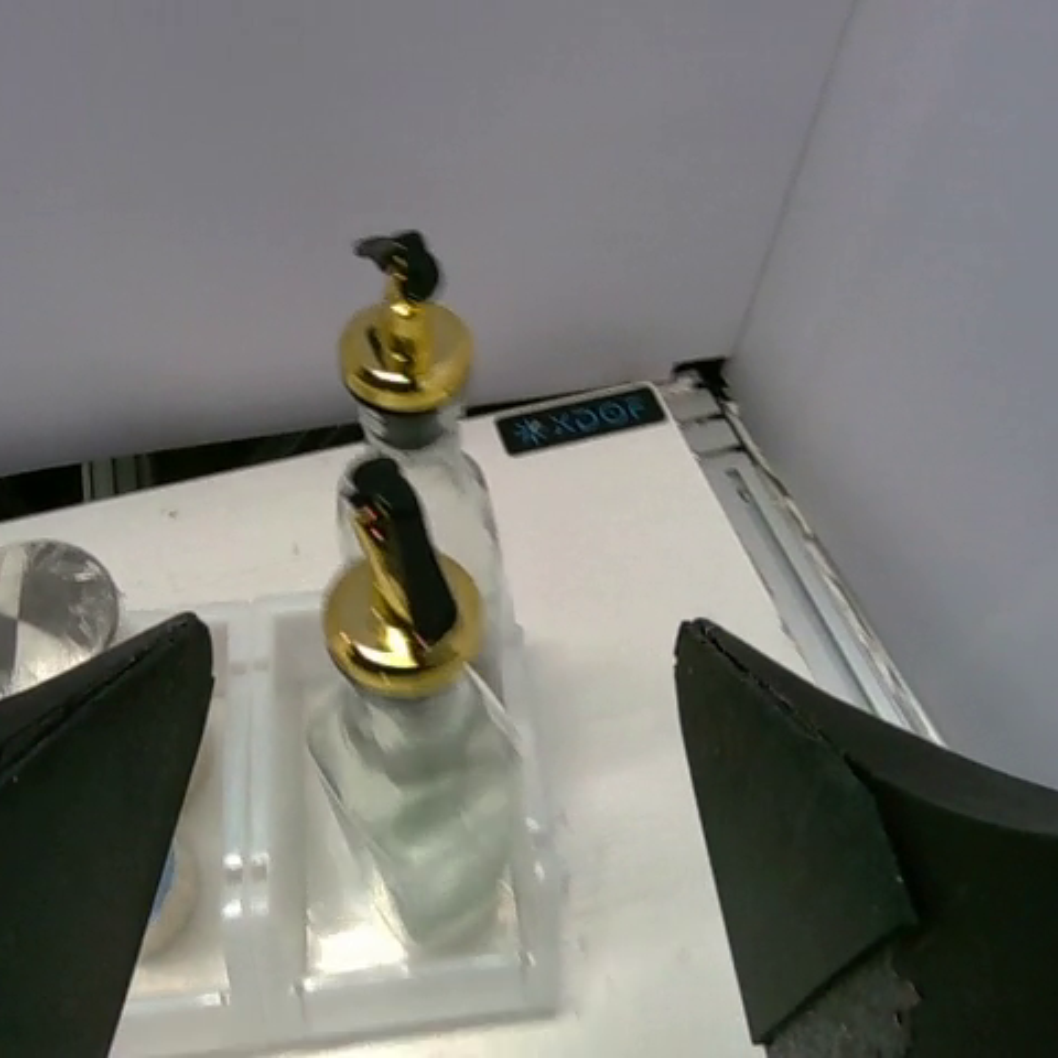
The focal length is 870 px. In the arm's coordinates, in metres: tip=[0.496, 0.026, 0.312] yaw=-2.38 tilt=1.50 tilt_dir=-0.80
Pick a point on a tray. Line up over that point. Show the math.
Tray: pixel (435, 984)
Where the gripper would land: (473, 936)
Error right in the image ≈ -0.016 m
Error up in the image ≈ -0.019 m
Image right, in the arm's axes = (cos(yaw), sin(yaw)) = (cos(-2.38), sin(-2.38)) = (-0.724, -0.690)
Image up, in the arm's axes = (-sin(yaw), cos(yaw)) = (0.690, -0.724)
Move = error right * image right + error up * image up = -0.016 * (-0.724, -0.690) + (-0.019) * (0.690, -0.724) = (-0.002, 0.025) m
Target = tip + move = (0.496, 0.026) + (-0.002, 0.025) = (0.494, 0.051) m
Length of the move = sqrt((-0.002)^2 + 0.025^2) = 0.025 m
Already lined up (within 0.02 m)? 0.025 >= 0.02, so no
